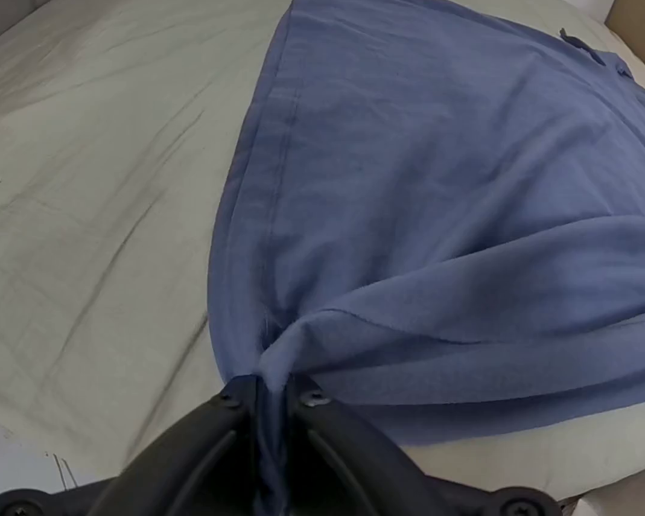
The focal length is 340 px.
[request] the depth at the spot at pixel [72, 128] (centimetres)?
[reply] The spot at pixel [72, 128] sits about 17.4 cm away.
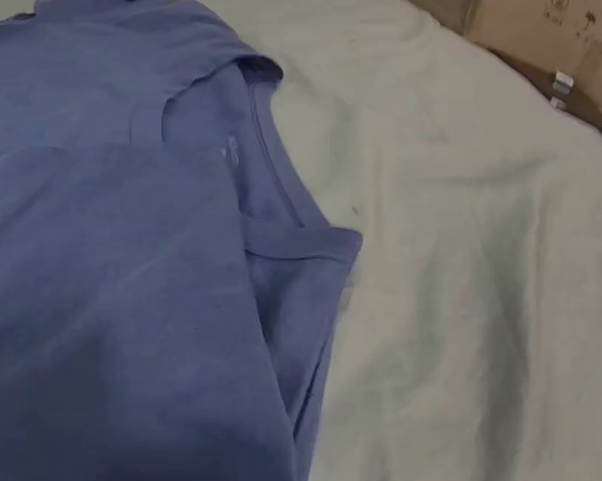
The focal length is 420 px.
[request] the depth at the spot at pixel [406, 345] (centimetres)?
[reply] The spot at pixel [406, 345] sits about 17.8 cm away.
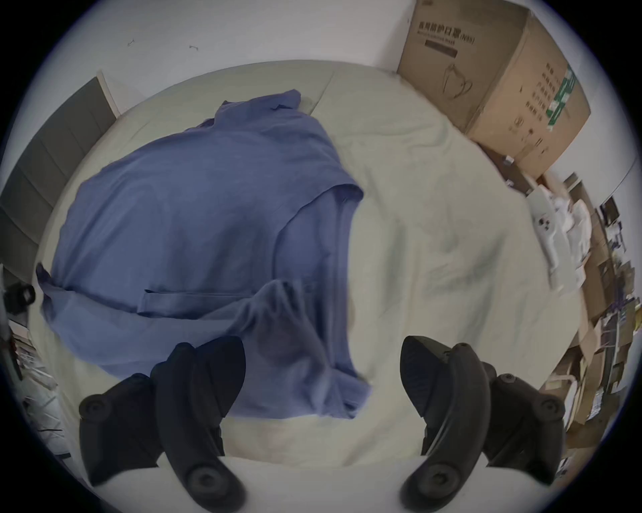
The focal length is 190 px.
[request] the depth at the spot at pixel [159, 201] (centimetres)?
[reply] The spot at pixel [159, 201] sits about 18.3 cm away.
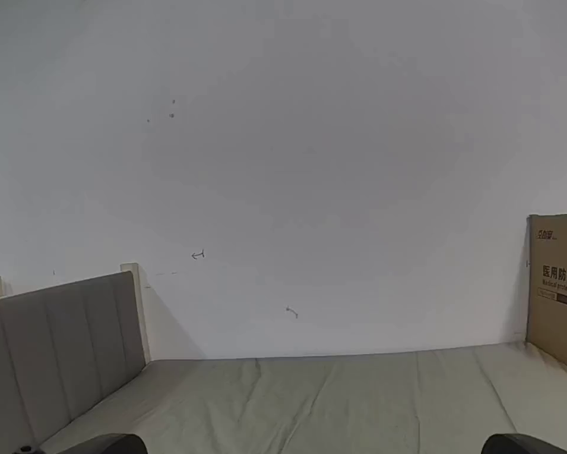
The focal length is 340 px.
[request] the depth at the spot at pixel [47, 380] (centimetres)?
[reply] The spot at pixel [47, 380] sits about 65.0 cm away.
